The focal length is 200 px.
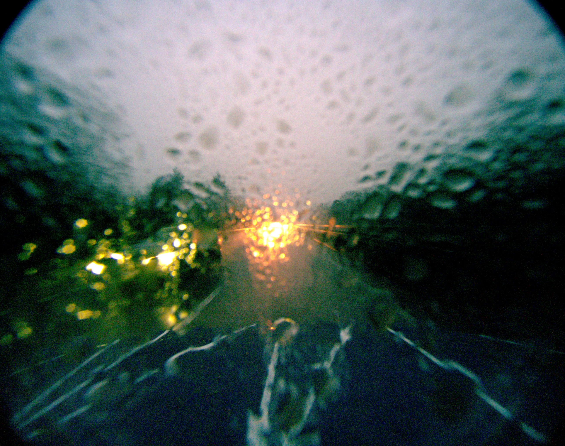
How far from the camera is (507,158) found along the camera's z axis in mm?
26389

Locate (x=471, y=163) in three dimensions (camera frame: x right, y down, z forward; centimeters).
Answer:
(3097, -1015, 3271)

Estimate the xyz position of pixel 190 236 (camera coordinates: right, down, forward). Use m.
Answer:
(-3.19, 0.40, 6.82)

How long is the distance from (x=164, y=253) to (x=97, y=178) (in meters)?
34.8

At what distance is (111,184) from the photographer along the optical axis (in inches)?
1361

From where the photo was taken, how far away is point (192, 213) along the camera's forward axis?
1113 inches

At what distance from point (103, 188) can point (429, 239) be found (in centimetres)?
4578

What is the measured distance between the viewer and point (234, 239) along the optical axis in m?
22.2

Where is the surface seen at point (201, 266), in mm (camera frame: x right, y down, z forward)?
(-2797, 1414, 6791)

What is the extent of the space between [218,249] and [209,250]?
2.00 feet

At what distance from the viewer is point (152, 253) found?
203 inches

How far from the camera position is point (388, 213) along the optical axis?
64.8m

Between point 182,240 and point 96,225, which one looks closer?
point 182,240

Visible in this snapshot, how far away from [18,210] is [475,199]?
68723 millimetres

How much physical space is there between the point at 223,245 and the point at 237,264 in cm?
236

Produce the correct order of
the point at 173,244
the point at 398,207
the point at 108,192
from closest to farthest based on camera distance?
the point at 173,244 < the point at 108,192 < the point at 398,207

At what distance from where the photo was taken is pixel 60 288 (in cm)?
600

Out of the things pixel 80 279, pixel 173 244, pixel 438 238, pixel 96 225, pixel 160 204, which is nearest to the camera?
pixel 438 238

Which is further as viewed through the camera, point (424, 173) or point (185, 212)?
point (424, 173)

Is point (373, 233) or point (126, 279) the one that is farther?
point (373, 233)

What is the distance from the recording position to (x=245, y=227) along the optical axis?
72.6 metres

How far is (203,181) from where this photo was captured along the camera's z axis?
62.6 meters

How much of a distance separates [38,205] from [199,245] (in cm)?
3386
